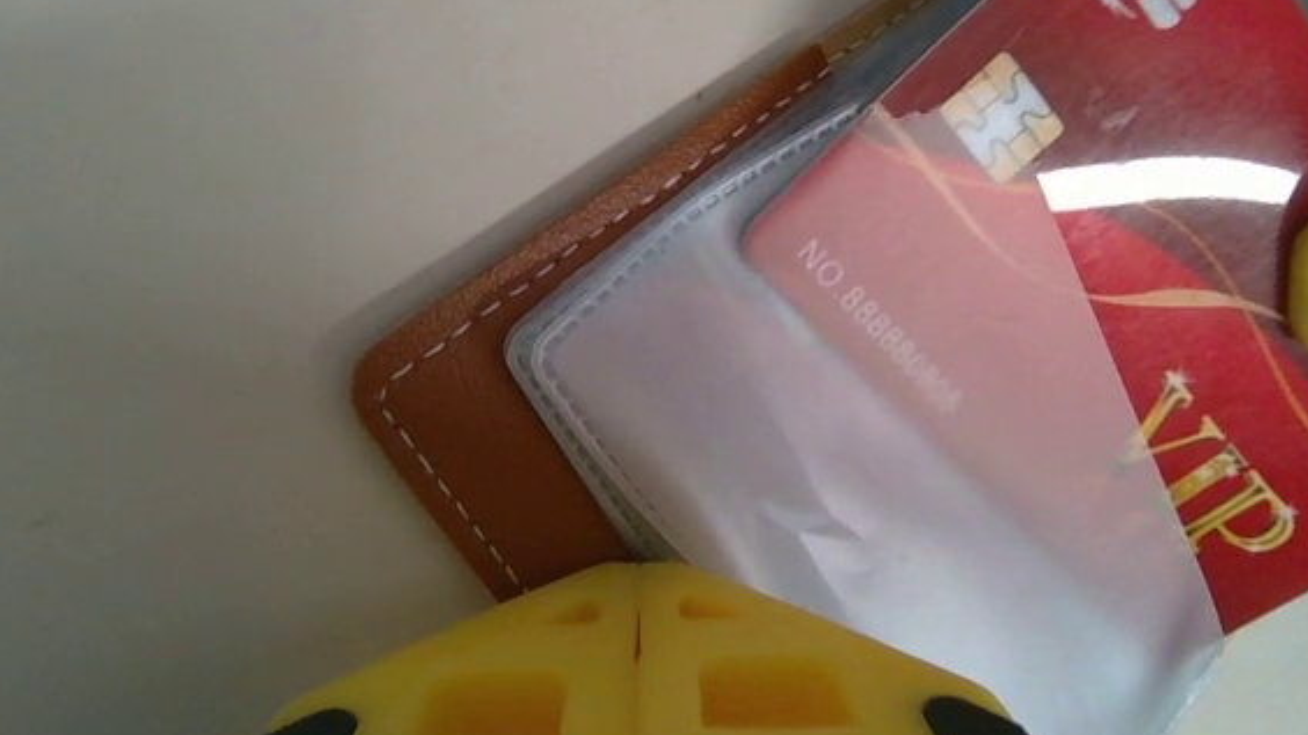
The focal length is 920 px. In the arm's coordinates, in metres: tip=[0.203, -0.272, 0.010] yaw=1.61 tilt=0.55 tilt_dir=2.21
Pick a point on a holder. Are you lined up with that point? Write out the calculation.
Holder: at (462, 409)
Going straight down, the gripper lands at: (640, 606)
Error right in the image ≈ -0.018 m
Error up in the image ≈ 0.025 m
Image right, in the arm's axes = (cos(yaw), sin(yaw)) = (cos(1.61), sin(1.61)) = (-0.039, 0.999)
Image up, in the arm's axes = (-sin(yaw), cos(yaw)) = (-0.999, -0.039)
Move = error right * image right + error up * image up = -0.018 * (-0.039, 0.999) + 0.025 * (-0.999, -0.039) = (-0.024, -0.019) m
Target = tip + move = (0.203, -0.272) + (-0.024, -0.019) = (0.179, -0.291) m
Length of the move = sqrt((-0.024)^2 + (-0.019)^2) = 0.031 m
Lined up (within 0.02 m)? 0.031 >= 0.02, so no
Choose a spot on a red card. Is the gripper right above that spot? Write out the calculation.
Red card: at (1181, 154)
Going straight down, the gripper lands at: (640, 606)
Error right in the image ≈ 0.048 m
Error up in the image ≈ 0.045 m
Image right, in the arm's axes = (cos(yaw), sin(yaw)) = (cos(1.61), sin(1.61)) = (-0.039, 0.999)
Image up, in the arm's axes = (-sin(yaw), cos(yaw)) = (-0.999, -0.039)
Move = error right * image right + error up * image up = 0.048 * (-0.039, 0.999) + 0.045 * (-0.999, -0.039) = (-0.047, 0.046) m
Target = tip + move = (0.203, -0.272) + (-0.047, 0.046) = (0.156, -0.226) m
Length of the move = sqrt((-0.047)^2 + 0.046^2) = 0.066 m
Lined up (within 0.02 m)? 0.066 >= 0.02, so no
